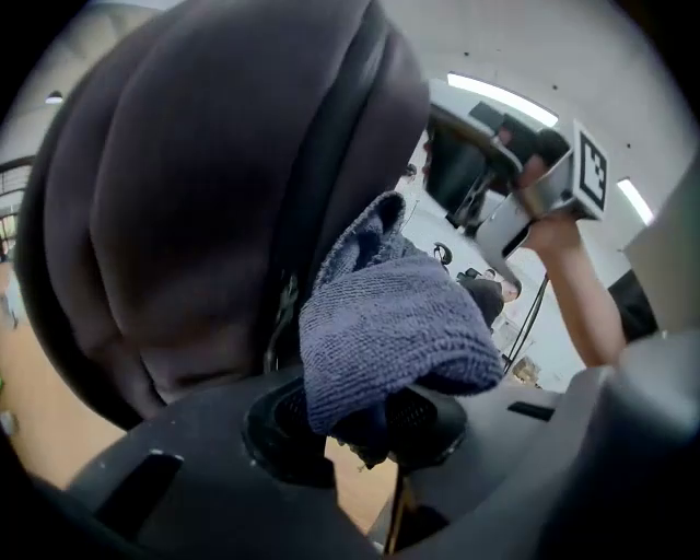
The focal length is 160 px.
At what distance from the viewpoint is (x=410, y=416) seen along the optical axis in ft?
0.204

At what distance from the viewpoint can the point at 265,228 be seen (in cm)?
12.7

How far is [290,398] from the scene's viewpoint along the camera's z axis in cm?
6.3

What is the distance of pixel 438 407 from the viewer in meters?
0.054
